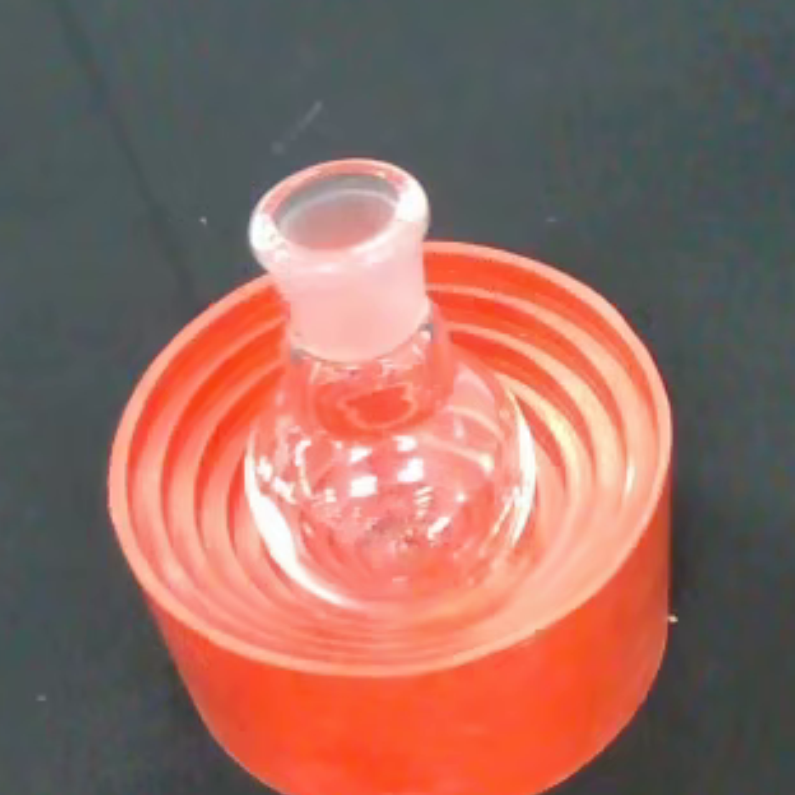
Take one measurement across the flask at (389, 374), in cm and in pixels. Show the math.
Real size ≈ 7.1 cm
Opposite edges: (389, 166), (389, 600)
Apparent size = 600 - 166 = 434 px
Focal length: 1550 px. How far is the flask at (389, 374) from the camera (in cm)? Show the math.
Distance = focal length * real size / apparent size = 1550 * 7.1 / 434 = 25.4 cm
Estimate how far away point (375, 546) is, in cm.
25.5
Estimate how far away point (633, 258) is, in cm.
34.1
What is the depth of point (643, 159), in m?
0.36
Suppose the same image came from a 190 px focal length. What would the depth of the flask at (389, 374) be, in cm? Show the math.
Distance = focal length * real size / apparent size = 190 * 7.1 / 434 = 3.1 cm
